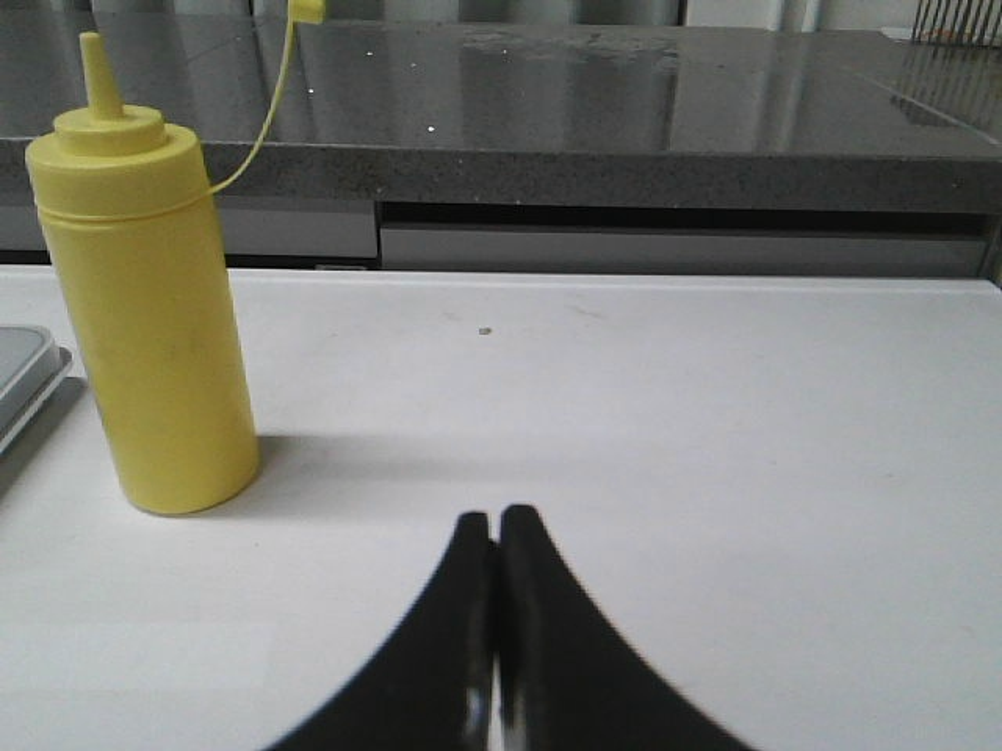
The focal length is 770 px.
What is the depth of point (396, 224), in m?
0.580
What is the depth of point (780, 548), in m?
0.339
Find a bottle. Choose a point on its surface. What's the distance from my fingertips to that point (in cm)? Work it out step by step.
Where the fingertips would meet: pixel (516, 568), depth ~ 11.7 cm
Bottle: pixel (127, 204), depth ~ 27.5 cm
Forward = object depth - fingertip depth = 27.5 - 11.7 = 15.8 cm
Right of the fingertips ~ -13.4 cm
Down from the fingertips ~ -8.6 cm
Distance = sqrt(forward**2 + right**2 + down**2) = sqrt(15.8**2 + (-13.4)**2 + (-8.6)**2) = 22.4 cm
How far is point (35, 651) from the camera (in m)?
0.287
